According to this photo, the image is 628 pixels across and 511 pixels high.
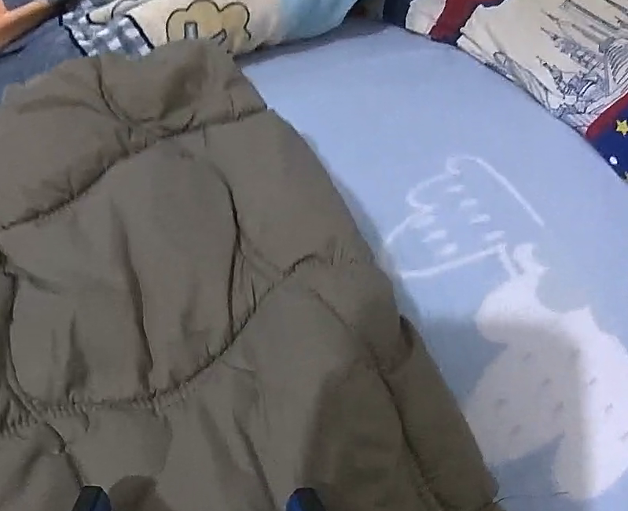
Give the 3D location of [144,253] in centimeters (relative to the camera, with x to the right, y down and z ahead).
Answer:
(-5.9, -0.2, 16.2)

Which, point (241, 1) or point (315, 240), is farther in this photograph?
point (241, 1)

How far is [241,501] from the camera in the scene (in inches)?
4.33

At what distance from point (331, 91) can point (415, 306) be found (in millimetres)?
254

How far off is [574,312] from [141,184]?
226 millimetres

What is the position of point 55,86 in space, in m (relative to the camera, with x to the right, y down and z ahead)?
(-0.117, -0.089, 0.202)

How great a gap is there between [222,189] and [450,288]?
0.437 feet

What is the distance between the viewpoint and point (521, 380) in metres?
0.211

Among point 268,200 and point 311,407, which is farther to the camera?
point 268,200

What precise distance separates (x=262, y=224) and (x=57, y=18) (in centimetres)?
45.6

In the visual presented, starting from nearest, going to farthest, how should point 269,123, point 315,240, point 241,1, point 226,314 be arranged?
point 226,314, point 315,240, point 269,123, point 241,1

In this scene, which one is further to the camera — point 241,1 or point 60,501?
point 241,1

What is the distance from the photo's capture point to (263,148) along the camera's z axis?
0.204 metres

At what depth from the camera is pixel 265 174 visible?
192 millimetres

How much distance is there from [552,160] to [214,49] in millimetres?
264

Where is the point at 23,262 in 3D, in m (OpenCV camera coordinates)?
(-0.107, -0.002, 0.159)

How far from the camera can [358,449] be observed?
12.3 cm

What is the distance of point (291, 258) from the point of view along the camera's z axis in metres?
0.165

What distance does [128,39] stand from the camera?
0.395 metres

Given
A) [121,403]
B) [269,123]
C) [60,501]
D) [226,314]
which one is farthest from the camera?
[269,123]

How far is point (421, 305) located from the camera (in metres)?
0.245

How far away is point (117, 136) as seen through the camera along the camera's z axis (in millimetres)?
198

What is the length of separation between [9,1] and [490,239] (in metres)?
0.562
